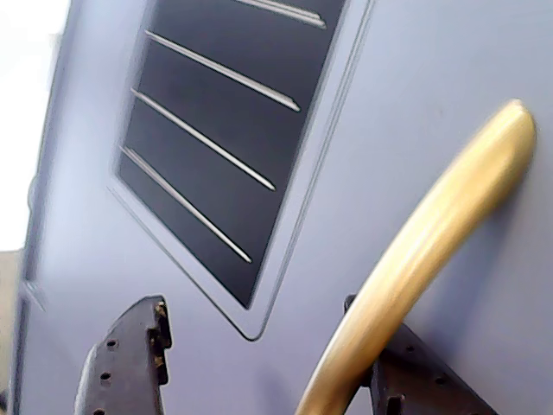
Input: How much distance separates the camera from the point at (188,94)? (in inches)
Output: 8.5 in
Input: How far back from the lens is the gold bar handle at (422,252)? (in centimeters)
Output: 11.2 cm
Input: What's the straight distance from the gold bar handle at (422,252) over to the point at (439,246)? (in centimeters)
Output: 0.3 cm
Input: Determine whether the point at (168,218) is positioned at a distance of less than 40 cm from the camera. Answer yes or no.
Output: yes
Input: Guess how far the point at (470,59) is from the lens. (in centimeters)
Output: 12.7 cm
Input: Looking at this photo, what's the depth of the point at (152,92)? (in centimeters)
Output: 23.6 cm
